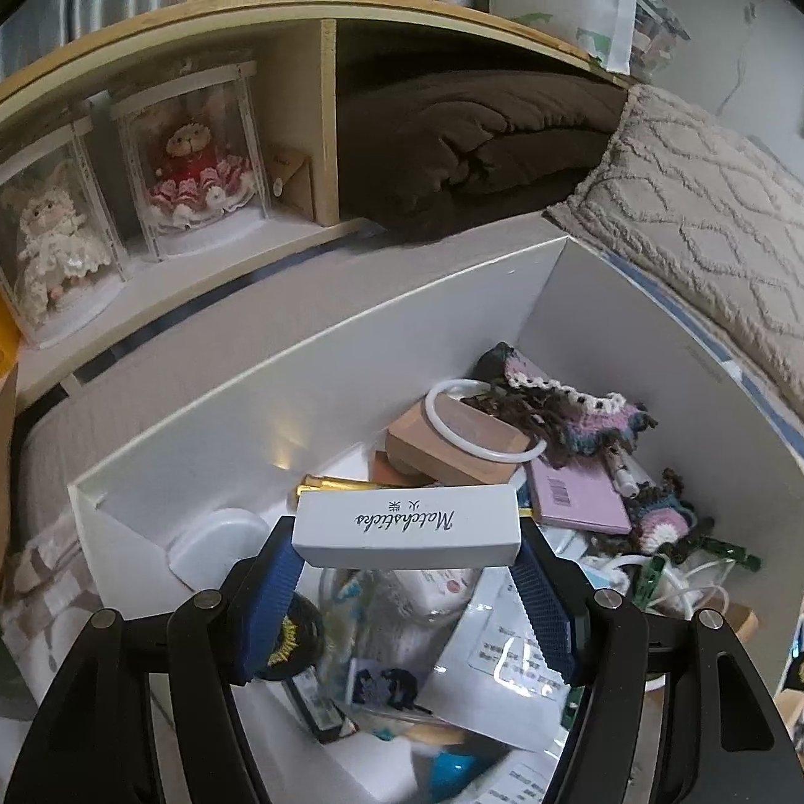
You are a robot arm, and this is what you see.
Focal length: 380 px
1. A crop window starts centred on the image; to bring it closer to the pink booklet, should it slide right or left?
right
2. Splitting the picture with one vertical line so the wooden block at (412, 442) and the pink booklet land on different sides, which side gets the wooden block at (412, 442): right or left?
left
